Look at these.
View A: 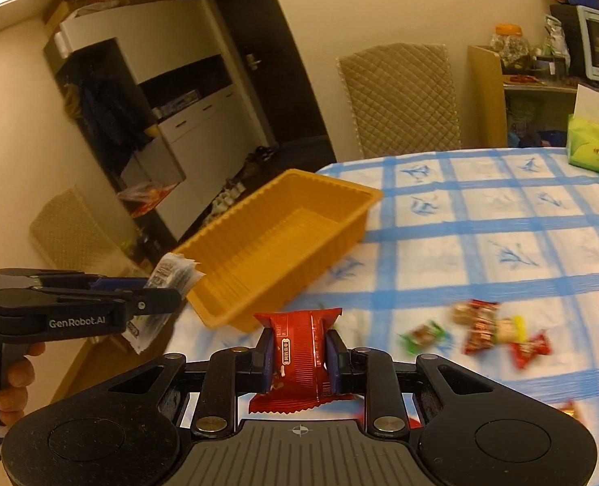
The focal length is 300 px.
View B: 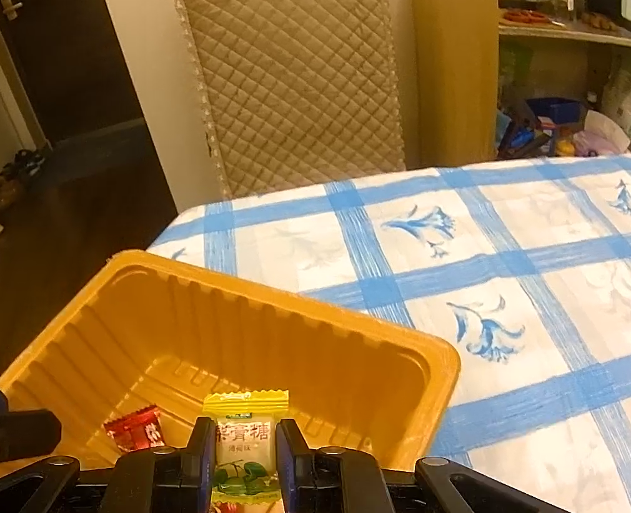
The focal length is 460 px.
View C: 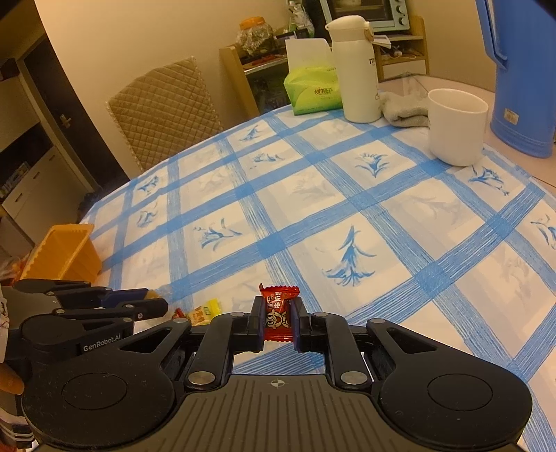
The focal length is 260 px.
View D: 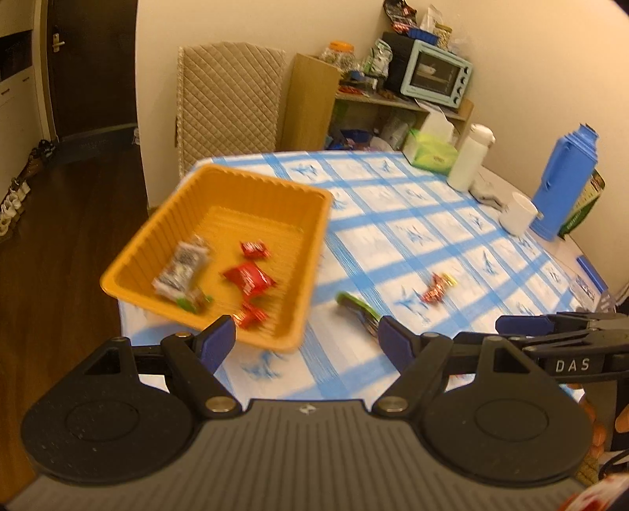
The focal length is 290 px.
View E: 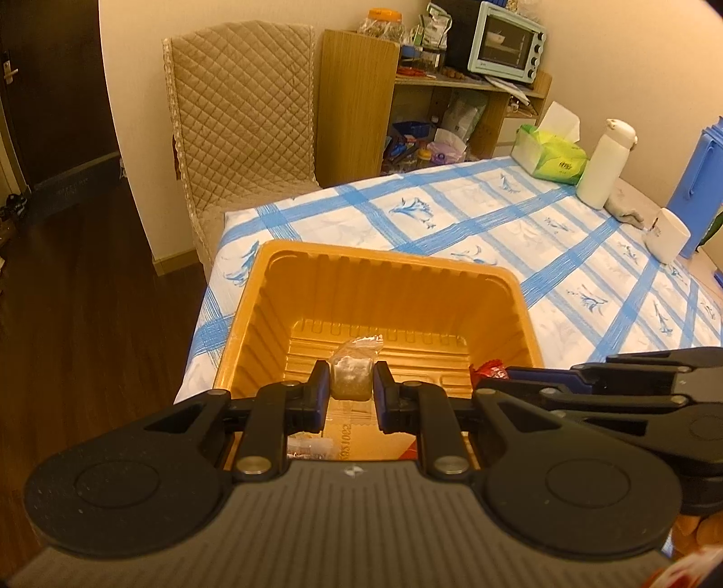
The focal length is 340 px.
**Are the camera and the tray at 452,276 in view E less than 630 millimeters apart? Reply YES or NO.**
YES

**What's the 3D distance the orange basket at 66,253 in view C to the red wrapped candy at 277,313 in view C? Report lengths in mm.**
501 millimeters

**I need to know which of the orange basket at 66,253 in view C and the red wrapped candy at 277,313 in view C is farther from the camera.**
the orange basket

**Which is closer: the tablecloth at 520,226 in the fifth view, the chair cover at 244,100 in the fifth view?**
the tablecloth

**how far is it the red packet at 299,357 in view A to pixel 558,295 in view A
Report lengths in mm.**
310 millimeters

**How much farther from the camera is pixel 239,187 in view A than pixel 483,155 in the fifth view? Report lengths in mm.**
1376 millimeters

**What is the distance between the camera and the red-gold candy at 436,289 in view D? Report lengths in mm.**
402 millimeters

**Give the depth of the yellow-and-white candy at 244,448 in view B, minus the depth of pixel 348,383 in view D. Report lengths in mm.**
-169 millimeters

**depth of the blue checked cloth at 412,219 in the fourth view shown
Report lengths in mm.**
552 millimeters

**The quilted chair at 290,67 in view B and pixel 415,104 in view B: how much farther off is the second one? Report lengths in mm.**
299 millimeters

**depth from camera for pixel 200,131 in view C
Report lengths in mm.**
1047 millimeters

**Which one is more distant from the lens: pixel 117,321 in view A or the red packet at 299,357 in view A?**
pixel 117,321 in view A

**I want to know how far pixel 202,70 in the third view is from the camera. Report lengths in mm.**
1020 millimeters

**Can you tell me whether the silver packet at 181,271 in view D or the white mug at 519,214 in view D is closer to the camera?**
the silver packet

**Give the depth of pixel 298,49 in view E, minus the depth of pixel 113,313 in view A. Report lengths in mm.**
634 millimeters

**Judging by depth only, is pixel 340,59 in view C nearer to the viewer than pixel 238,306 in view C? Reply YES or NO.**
NO

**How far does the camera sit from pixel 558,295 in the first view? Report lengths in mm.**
240 millimeters

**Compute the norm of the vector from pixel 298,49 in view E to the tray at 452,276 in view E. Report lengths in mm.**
879 millimeters

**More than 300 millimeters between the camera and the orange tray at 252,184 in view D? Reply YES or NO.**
YES

